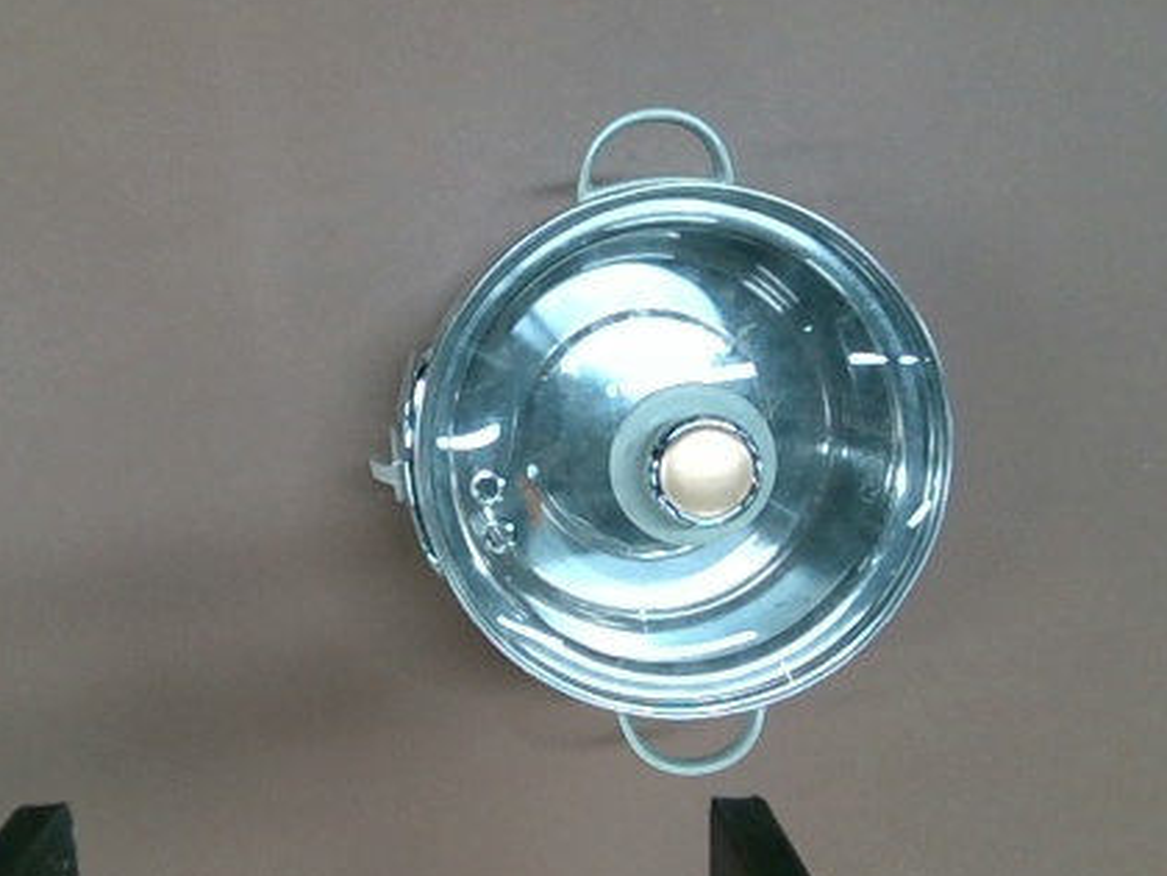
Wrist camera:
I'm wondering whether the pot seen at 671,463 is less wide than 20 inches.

yes

